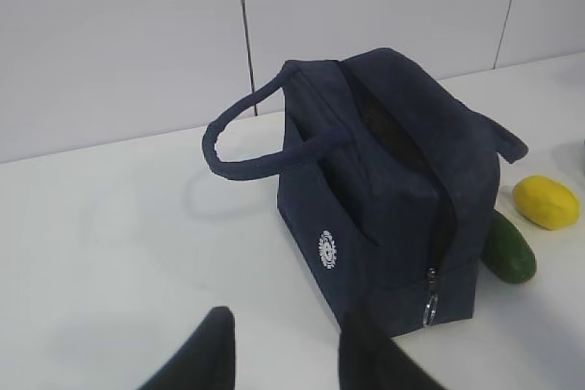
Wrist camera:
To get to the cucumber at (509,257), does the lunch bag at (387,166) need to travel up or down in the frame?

down

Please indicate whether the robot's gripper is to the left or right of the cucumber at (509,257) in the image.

left

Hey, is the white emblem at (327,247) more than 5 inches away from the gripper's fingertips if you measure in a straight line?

yes

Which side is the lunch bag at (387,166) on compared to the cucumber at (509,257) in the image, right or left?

left

